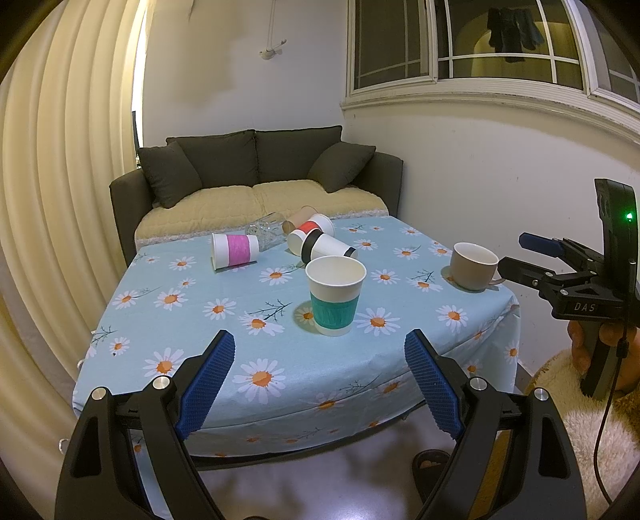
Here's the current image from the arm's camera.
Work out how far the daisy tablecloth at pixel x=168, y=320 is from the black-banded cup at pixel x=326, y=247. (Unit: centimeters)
30.0 centimeters
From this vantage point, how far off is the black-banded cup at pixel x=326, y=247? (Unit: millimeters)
446 millimeters
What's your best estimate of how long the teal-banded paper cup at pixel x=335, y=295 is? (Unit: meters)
0.107 meters
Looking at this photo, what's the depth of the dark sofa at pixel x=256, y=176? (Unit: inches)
53.1 inches
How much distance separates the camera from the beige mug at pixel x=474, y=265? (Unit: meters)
0.386 meters
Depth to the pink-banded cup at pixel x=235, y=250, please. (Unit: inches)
17.7 inches
